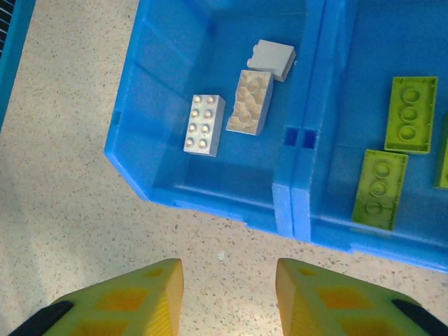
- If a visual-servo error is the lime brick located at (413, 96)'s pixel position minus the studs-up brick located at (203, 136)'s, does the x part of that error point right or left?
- Right
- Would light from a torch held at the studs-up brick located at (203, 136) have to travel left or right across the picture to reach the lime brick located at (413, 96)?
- Right
